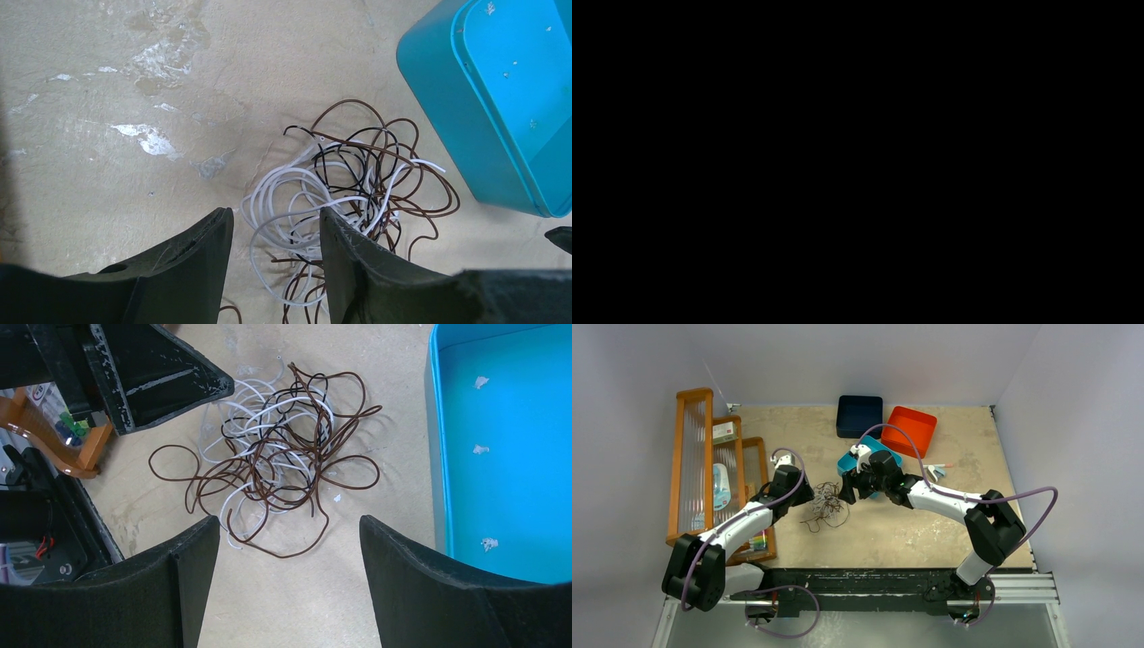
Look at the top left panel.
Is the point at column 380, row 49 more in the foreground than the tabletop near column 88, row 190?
no
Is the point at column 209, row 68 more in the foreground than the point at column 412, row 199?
yes
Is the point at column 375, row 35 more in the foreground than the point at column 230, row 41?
no
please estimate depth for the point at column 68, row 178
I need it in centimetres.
16.8 centimeters
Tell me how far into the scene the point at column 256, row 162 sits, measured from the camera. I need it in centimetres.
20.3 centimeters
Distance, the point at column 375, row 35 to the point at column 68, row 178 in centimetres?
23.1 centimeters
